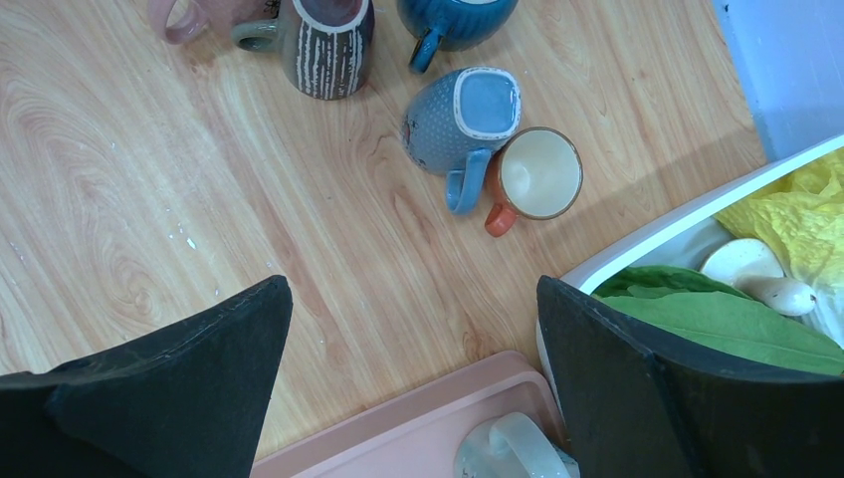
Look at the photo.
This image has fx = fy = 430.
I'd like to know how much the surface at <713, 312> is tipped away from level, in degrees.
13 degrees

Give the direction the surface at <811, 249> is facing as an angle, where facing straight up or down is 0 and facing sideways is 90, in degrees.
67 degrees

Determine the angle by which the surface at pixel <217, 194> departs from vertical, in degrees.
90 degrees

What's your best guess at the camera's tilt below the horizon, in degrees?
76 degrees

